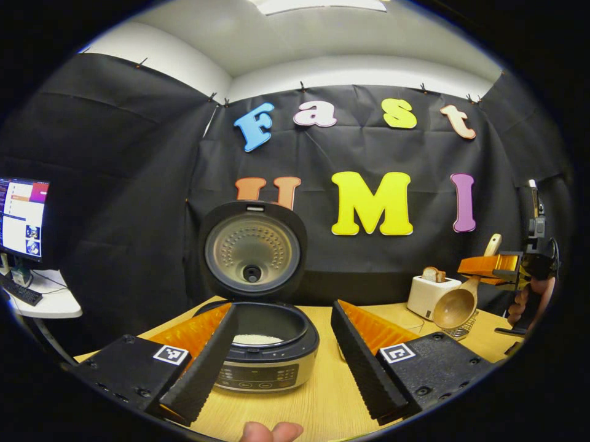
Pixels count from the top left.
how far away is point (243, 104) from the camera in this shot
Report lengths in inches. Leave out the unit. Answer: 40.7
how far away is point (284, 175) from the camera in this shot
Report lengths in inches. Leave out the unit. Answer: 34.7
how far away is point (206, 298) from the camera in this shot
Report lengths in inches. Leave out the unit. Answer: 32.9
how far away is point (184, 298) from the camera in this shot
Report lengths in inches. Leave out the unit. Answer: 32.3
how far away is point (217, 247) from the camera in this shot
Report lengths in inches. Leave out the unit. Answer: 13.8
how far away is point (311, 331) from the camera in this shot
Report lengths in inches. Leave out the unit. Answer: 10.4
